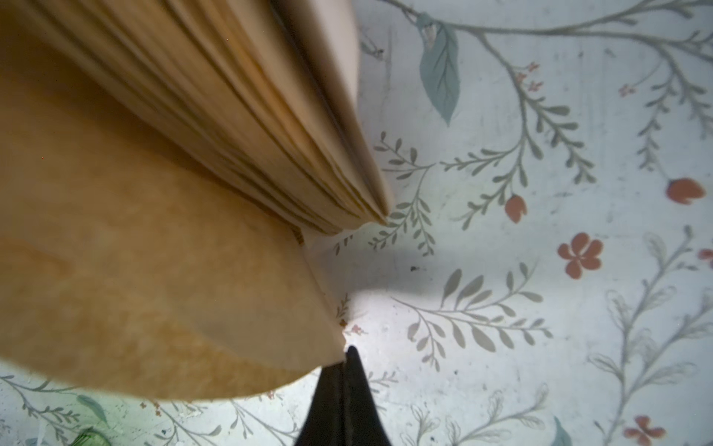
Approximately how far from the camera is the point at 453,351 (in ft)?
0.381

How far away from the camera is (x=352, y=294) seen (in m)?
0.120

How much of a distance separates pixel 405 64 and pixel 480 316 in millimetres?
106

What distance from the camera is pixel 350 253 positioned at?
117 mm

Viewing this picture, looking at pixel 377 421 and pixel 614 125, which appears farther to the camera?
pixel 614 125

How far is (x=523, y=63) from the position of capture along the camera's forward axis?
0.095 metres

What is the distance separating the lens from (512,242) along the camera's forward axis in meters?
0.105

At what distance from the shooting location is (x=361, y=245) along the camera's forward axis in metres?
0.116

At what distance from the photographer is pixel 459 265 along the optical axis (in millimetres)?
110

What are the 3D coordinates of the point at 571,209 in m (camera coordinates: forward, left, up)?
(0.100, -0.091, 0.003)

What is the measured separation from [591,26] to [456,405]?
0.511 ft

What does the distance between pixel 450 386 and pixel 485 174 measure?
0.094 meters

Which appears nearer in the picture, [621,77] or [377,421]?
[377,421]

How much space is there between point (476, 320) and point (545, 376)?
0.038 meters

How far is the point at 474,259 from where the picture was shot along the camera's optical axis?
0.109 metres

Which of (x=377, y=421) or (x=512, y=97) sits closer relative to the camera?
(x=377, y=421)

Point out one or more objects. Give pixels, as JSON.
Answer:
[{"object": "outermost coffee filter", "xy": [155, 270]}]

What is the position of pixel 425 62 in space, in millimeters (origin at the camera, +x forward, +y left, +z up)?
(100, -33, 58)
